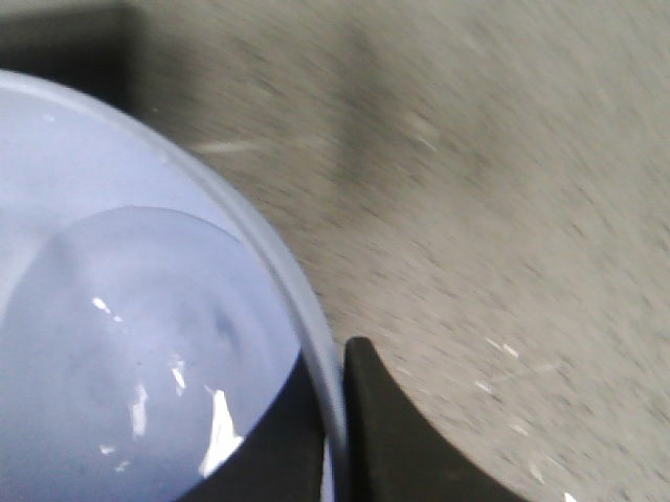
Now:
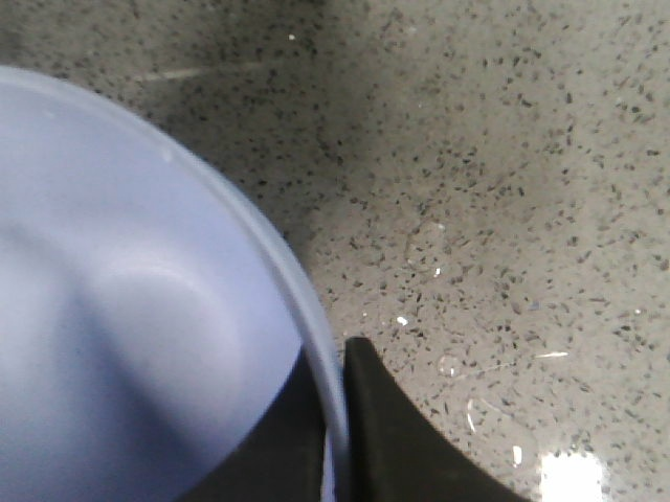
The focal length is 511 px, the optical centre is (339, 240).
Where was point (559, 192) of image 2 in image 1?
[601, 296]
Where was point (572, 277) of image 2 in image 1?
[610, 360]
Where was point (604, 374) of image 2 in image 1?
[634, 437]
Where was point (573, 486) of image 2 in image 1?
out of view
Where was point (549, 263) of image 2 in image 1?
[593, 348]
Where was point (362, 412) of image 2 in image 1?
on the gripper
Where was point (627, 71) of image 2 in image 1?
[653, 211]
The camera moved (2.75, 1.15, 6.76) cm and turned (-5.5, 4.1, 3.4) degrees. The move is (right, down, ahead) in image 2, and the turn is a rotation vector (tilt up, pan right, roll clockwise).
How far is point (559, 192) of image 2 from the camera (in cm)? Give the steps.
In image 1: (601, 296)
Lens distortion: small
Without the rotation = (601, 296) rotated by (5.5, -4.1, -3.4) degrees = (557, 232)
Shift in y = 232 - 192 = 40 px
Pixels from centre = 232 - 240 = -8 px
Depth = (focal length * move down - pixels from centre * move ahead) / shift = (511 * 1.15 - (-8) * 6.76) / 40 = (587.65 - (-54.08)) / 40 = 641.73 / 40 = 16.0 cm
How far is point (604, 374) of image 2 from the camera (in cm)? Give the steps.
In image 1: (634, 437)
Lens distortion: small
Without the rotation = (634, 437) rotated by (5.5, -4.1, -3.4) degrees = (588, 361)
Shift in x = 588 - 604 = -16 px
Pixels from centre = 588 - 339 = 249 px
Depth = (focal length * move right - pixels from centre * move ahead) / shift = (511 * 2.75 - 249 * 6.76) / (-16) = (1405.25 - 1683.24) / (-16) = -277.99 / (-16) = 17.4 cm
